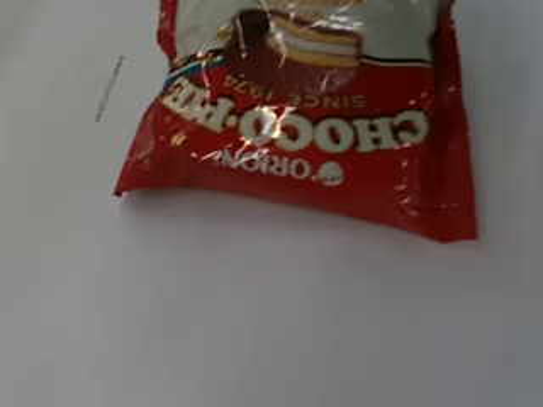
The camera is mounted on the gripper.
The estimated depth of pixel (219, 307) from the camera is 16.4 centimetres.
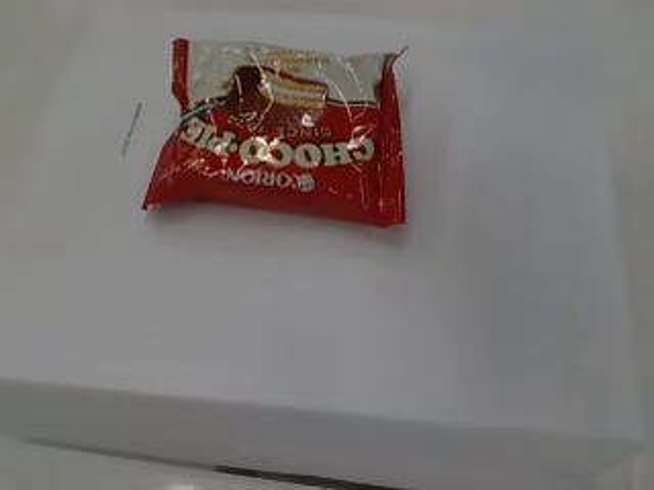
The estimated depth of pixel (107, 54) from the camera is 33.2 centimetres.
